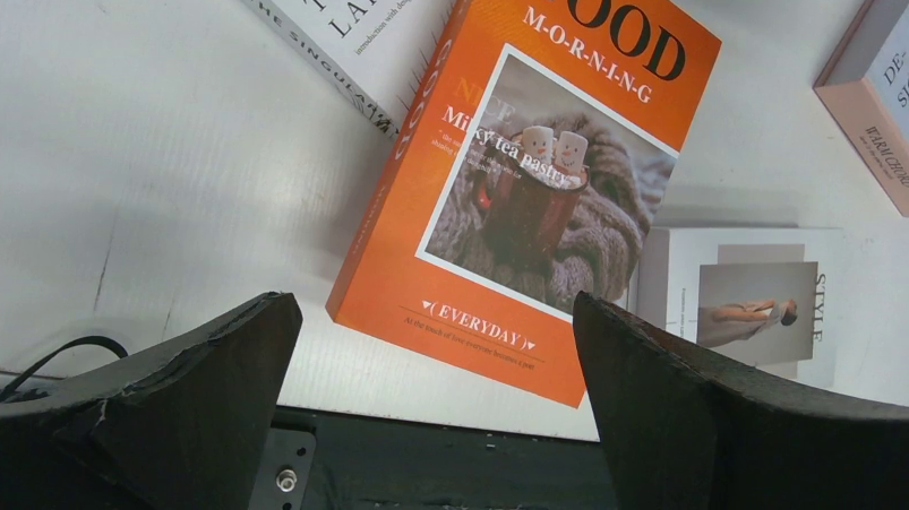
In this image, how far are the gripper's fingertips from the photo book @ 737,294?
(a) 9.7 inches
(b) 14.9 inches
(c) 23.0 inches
(b) 14.9 inches

